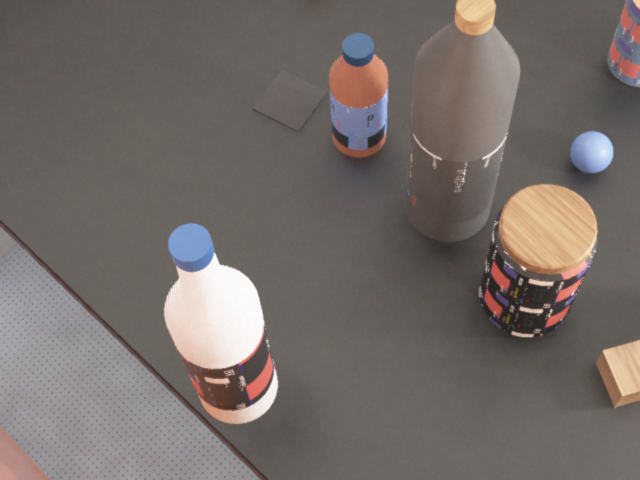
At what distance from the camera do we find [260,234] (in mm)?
1057

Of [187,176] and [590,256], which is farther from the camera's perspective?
[187,176]

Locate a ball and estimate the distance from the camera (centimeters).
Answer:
(591, 152), 104.0 centimeters

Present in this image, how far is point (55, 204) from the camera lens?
1.083m

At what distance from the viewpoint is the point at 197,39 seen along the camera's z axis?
1.175 m

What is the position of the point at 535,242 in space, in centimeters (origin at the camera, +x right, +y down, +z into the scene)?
(18.3, 0.2, 86.9)

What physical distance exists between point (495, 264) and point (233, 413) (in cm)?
27.3

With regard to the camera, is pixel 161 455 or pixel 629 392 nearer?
pixel 629 392

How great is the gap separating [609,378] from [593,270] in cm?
12.1

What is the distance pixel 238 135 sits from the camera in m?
1.113

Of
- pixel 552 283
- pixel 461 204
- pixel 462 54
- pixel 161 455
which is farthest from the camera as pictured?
pixel 161 455

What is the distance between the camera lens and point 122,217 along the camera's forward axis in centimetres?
107.3

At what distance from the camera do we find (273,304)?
102.0 centimetres

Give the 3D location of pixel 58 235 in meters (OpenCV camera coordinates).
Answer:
(-0.272, -0.005, 1.066)

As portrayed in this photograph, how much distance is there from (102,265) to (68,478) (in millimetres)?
849

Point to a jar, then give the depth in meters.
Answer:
[537,259], 0.862 meters

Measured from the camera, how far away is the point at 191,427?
1806 millimetres

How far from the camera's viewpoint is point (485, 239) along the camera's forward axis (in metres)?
1.043

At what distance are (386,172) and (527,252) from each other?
25.6cm
